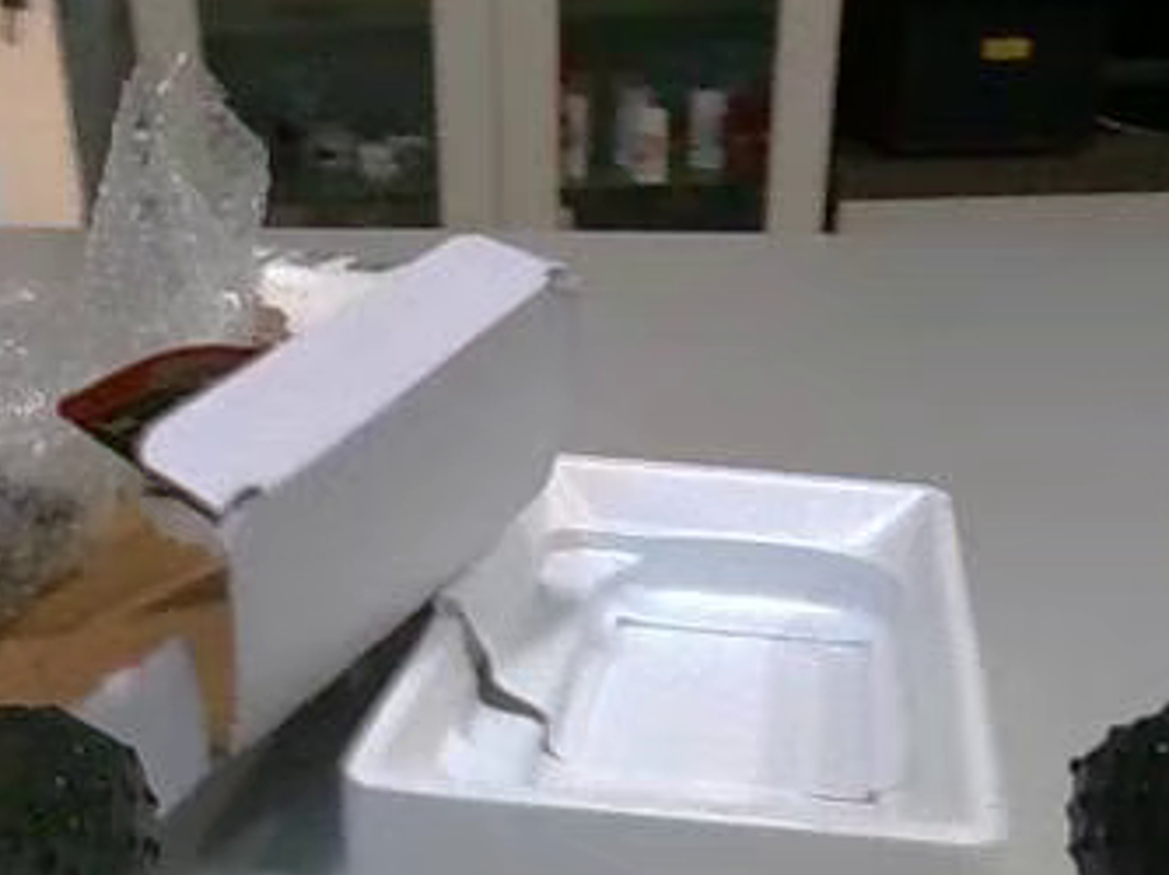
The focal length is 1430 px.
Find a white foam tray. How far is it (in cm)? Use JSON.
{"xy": [677, 740], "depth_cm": 27.7}
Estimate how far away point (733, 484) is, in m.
0.332
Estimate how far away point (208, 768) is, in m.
0.241
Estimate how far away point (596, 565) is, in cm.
33.1
